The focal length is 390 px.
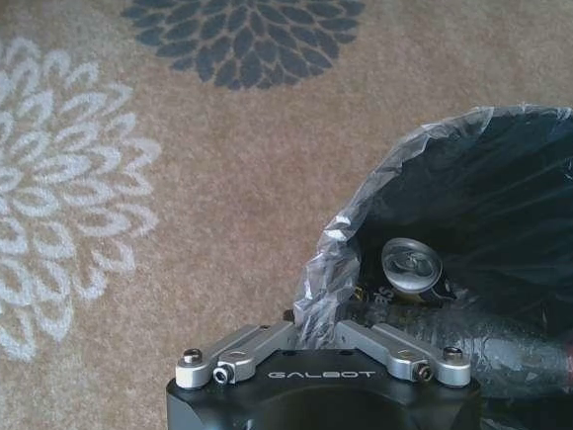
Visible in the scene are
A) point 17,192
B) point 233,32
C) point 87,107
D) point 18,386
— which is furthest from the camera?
point 233,32

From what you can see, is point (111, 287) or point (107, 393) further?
point (111, 287)

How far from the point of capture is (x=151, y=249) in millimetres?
463

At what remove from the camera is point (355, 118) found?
55.8 centimetres

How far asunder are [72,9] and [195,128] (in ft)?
0.852

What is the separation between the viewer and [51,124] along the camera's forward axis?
50.1 cm

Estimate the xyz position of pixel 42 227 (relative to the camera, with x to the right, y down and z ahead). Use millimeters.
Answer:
(-287, 15, 456)

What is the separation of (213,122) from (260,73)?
4.10 inches

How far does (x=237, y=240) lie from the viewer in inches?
18.84

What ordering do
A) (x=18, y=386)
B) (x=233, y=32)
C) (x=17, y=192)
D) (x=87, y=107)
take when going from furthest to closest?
(x=233, y=32) > (x=87, y=107) > (x=17, y=192) > (x=18, y=386)

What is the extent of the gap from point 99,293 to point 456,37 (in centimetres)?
64.4

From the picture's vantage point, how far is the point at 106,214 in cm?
47.1

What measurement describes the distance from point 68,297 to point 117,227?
3.68 inches

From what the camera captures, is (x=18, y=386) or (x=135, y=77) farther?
(x=135, y=77)

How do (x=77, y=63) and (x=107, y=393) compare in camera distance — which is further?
(x=77, y=63)

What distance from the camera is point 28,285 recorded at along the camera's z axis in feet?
1.419

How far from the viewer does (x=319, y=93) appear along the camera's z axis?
564 millimetres

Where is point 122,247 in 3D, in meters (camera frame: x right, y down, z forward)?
(-0.194, 0.039, 0.460)

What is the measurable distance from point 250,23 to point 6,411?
22.76 inches

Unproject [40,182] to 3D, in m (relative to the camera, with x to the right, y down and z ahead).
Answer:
(-0.300, -0.040, 0.474)

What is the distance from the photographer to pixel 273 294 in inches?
18.20

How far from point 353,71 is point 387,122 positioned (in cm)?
9.5

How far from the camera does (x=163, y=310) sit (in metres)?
0.442
